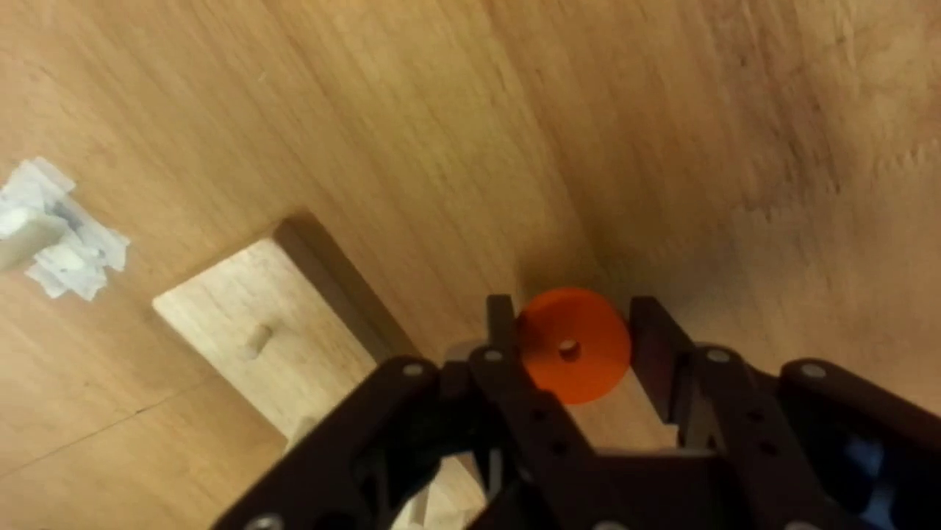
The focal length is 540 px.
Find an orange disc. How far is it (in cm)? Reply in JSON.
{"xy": [570, 324], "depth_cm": 15.8}
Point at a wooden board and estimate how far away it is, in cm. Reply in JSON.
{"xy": [273, 288], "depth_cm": 16.9}
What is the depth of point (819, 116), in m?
0.142
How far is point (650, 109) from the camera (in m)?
0.144
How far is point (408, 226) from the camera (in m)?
0.167
